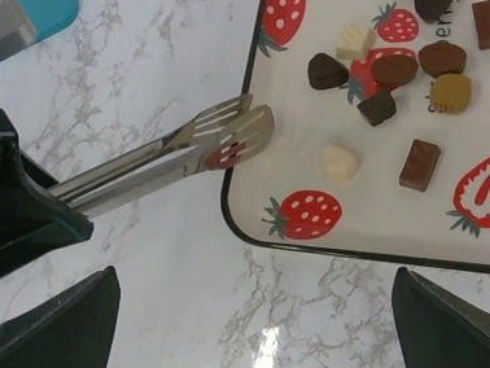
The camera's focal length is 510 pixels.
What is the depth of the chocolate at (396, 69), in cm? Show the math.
True size ≈ 3.4 cm
Edge pixels: (374, 78), (416, 61)
Size in the image = √((416 − 374)² + (78 − 61)²) = 45 px
Depth = focal length × true size / size in the image = 510 × 3.4 / 45 = 38.5 cm
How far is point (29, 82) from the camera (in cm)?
57.0
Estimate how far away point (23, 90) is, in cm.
56.9
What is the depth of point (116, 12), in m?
0.550
